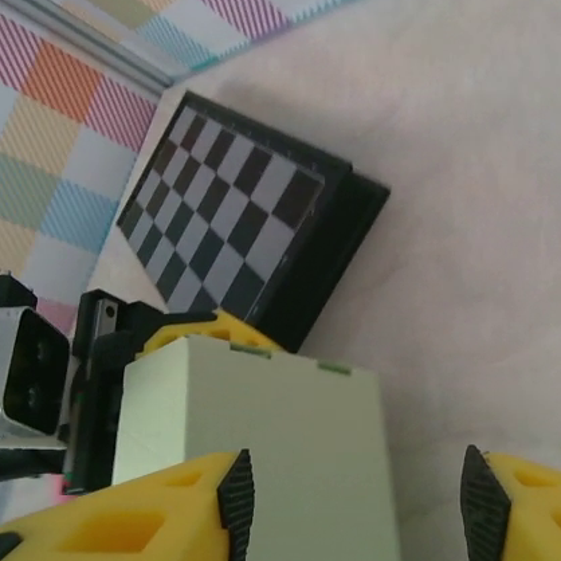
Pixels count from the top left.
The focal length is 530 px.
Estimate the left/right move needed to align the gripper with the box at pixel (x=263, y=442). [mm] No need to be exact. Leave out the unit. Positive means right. -35
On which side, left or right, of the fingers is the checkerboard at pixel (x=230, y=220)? left
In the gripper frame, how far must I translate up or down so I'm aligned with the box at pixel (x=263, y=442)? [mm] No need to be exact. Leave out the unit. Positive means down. 71
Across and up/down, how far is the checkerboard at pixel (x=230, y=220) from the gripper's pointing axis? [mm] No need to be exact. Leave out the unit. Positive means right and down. (-102, 73)
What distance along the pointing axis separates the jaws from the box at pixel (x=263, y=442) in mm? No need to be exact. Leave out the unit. 85
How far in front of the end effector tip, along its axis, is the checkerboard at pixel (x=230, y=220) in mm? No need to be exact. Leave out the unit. 342
